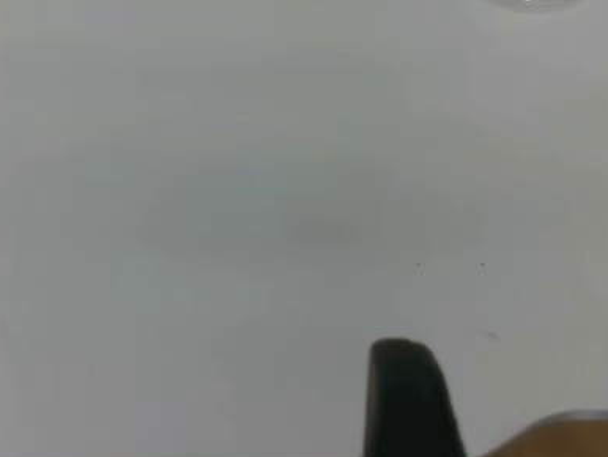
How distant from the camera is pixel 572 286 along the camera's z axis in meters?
0.489

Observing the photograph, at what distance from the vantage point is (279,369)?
0.474m

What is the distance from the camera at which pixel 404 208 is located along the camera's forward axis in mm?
506

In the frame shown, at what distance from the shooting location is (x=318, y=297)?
48.8 cm

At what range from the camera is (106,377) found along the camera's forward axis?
18.63 inches

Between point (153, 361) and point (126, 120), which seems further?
point (126, 120)

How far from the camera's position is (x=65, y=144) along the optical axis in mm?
522

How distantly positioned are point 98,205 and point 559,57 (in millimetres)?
264

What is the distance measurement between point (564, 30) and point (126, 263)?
0.273 m

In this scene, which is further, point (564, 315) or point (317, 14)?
point (317, 14)

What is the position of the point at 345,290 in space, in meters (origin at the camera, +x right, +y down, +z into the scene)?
(0.021, 0.031, 0.489)

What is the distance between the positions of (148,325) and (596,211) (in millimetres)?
234

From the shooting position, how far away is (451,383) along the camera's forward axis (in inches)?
18.52

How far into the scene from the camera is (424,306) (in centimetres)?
48.6

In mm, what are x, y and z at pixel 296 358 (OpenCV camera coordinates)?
(-4, 64, 476)

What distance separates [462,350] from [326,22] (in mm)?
201

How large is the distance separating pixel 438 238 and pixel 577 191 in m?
0.076

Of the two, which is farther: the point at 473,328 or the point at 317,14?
the point at 317,14

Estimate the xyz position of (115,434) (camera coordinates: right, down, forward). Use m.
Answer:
(-0.090, 0.098, 0.463)

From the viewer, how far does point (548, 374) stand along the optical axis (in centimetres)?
47.3

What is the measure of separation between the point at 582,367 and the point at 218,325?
0.176 m
